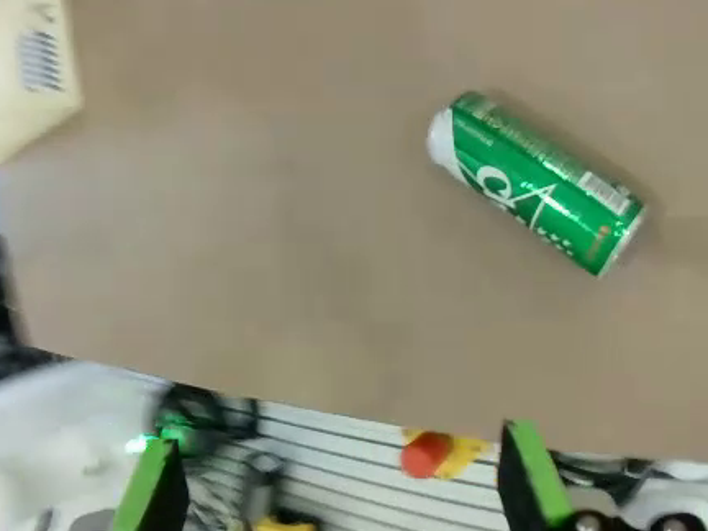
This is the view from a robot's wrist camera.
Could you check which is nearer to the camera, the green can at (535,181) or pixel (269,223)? the green can at (535,181)
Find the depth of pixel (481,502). 571 millimeters
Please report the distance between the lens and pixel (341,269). 460 millimeters
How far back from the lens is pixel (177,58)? 524 millimeters
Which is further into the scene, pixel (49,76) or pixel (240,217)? pixel (49,76)
